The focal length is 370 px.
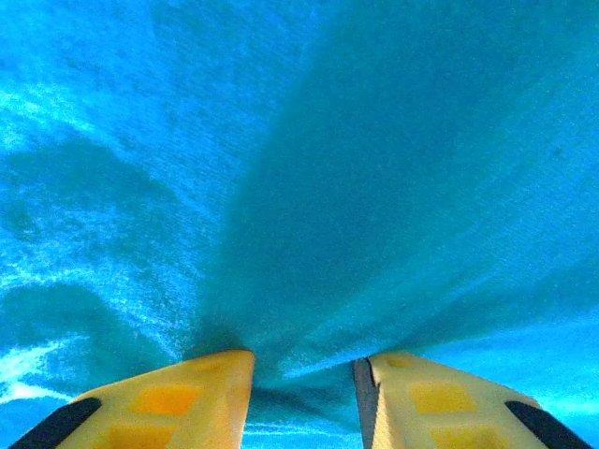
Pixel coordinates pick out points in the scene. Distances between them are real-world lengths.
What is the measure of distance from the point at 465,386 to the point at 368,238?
33mm

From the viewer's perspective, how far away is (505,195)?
63 millimetres

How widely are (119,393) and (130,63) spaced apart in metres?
0.056

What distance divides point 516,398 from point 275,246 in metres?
0.050

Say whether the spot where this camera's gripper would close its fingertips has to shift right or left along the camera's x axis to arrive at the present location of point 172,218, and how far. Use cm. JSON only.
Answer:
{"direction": "left", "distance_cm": 2.3}

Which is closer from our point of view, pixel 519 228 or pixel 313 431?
pixel 519 228

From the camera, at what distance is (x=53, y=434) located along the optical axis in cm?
5.5

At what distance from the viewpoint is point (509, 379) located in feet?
0.318

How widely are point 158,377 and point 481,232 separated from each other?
6.8 cm

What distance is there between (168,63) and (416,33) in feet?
0.111

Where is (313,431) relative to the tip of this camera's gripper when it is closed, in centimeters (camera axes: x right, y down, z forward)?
(0.4, 2.8, 1.7)

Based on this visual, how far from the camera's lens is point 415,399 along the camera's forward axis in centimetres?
6.8

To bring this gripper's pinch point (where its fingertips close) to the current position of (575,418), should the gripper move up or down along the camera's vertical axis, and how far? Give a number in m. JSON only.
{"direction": "down", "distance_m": 0.023}

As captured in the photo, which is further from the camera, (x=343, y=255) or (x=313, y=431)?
(x=313, y=431)

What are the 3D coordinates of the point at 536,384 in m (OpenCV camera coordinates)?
(0.066, 0.043, 0.099)

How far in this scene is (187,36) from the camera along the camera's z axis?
0.160 ft

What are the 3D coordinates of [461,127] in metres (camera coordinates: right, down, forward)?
(0.026, -0.015, 0.056)

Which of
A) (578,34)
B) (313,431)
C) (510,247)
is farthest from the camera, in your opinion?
(313,431)

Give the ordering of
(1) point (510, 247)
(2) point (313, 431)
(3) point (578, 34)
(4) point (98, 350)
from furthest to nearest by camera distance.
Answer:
(2) point (313, 431)
(4) point (98, 350)
(1) point (510, 247)
(3) point (578, 34)

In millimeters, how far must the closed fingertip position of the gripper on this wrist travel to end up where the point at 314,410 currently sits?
21

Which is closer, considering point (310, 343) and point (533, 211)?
point (533, 211)

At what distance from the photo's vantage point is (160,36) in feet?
0.160

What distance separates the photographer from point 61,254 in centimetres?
7.1

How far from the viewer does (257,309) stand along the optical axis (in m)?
0.080

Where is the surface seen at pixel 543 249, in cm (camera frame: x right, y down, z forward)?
(4.8, 0.5, 7.0)

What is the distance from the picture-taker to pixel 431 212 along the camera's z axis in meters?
0.065
